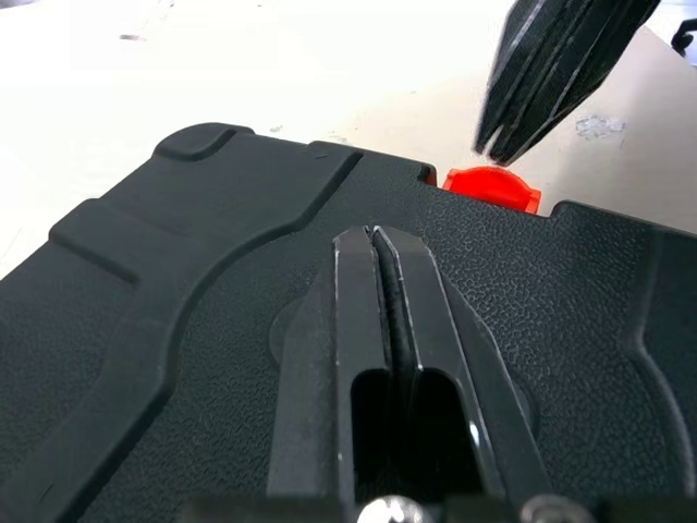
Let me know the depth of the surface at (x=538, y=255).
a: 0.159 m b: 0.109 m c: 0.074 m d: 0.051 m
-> b
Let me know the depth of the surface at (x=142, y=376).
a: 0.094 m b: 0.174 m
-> a
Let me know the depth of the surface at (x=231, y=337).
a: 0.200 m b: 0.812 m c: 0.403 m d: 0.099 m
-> d
